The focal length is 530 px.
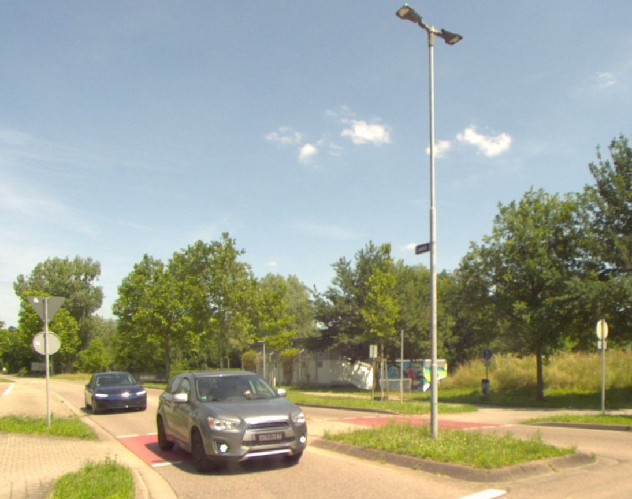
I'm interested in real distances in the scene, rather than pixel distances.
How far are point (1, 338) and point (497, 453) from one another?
3599 inches

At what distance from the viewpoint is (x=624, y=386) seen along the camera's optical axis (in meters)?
24.5

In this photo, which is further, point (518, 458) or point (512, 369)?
point (512, 369)

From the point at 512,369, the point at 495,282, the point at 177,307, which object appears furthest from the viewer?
the point at 177,307

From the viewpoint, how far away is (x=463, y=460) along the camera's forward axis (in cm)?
755

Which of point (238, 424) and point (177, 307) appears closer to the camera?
point (238, 424)

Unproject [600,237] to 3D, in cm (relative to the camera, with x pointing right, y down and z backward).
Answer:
(1191, -56, -2140)

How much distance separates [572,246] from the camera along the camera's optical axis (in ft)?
79.6

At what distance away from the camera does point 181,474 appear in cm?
864

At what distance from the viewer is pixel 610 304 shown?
2003cm

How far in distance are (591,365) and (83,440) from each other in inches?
1030

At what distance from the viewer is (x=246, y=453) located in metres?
7.66

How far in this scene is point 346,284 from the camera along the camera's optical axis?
38713 millimetres

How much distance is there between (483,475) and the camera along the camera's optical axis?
6.74 m

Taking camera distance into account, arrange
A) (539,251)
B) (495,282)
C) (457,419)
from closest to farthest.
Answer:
1. (457,419)
2. (539,251)
3. (495,282)

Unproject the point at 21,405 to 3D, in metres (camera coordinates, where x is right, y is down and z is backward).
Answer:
(-13.34, 7.18, -24.71)

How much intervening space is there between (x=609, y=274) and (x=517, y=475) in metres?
17.9

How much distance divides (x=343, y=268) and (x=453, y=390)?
41.1 feet

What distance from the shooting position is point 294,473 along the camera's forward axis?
8323 mm

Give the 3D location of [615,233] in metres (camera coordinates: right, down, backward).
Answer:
(12.65, -0.72, -21.53)

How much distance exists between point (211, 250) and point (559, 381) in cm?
2708

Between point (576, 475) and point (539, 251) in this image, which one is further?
point (539, 251)

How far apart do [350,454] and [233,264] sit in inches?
1357
